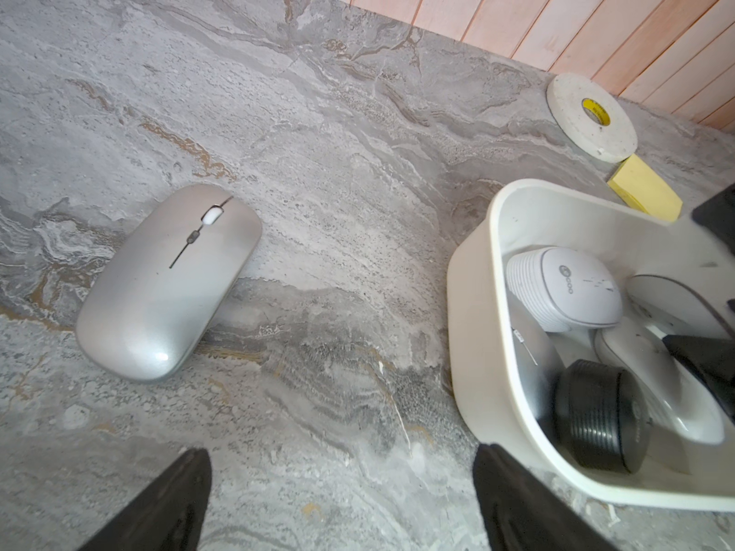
Q: Estimate depth: the silver mouse located at (167, 280).
A: 15.2 cm
Q: Compared to 8 cm, is the silver mouse located at (167, 280) wider? Reply YES or NO.
A: NO
Q: Set the gripper width for the black mouse located at (596, 420): how wide is it?
A: 5.4 cm
Q: The box located at (472, 334) to the silver mouse located at (167, 280), how far?
A: 16.2 cm
